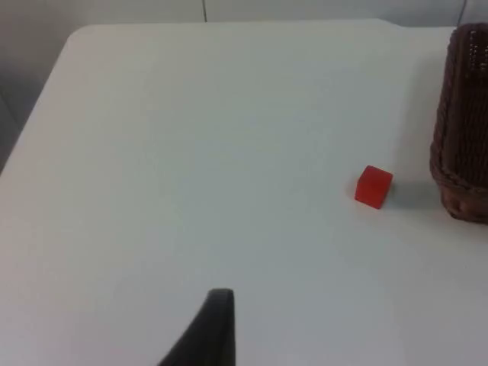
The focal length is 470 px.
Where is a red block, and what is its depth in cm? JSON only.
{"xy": [374, 187], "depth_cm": 47.8}
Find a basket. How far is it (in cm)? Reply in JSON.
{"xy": [463, 129], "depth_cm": 55.8}
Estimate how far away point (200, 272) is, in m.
0.455
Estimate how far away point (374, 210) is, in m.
0.495
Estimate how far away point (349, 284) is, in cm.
44.0
